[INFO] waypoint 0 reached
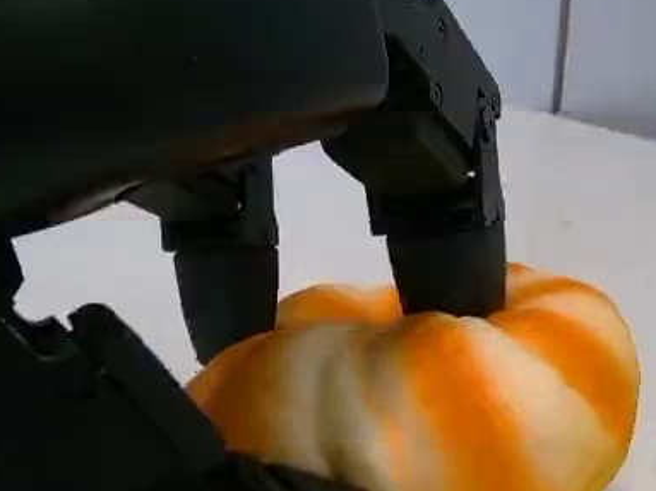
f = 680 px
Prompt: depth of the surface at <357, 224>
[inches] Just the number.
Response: 14.3

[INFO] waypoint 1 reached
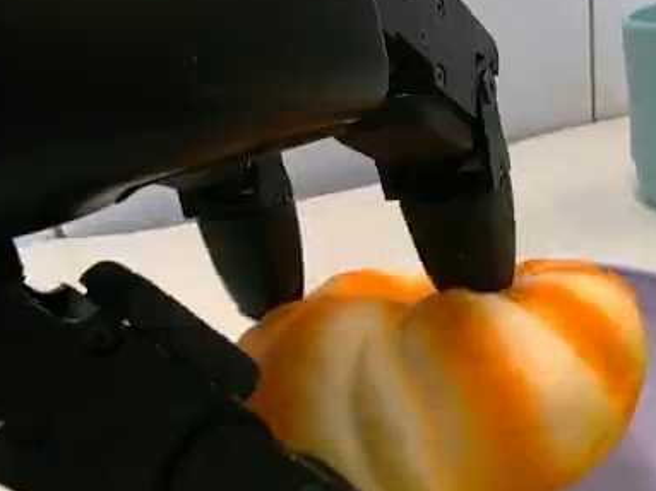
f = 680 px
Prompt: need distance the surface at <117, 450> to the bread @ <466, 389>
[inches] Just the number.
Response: 3.0

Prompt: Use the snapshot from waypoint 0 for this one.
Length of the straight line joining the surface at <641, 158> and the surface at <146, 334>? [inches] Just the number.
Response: 12.6

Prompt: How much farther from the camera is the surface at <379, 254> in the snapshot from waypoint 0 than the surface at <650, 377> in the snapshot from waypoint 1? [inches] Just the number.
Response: 4.0

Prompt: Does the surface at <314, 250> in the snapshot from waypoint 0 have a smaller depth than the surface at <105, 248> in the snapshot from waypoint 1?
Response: yes

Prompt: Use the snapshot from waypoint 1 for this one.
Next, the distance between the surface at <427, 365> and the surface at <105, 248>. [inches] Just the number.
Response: 15.1

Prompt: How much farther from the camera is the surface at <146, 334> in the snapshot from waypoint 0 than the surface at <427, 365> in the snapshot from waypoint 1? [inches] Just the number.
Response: 5.4

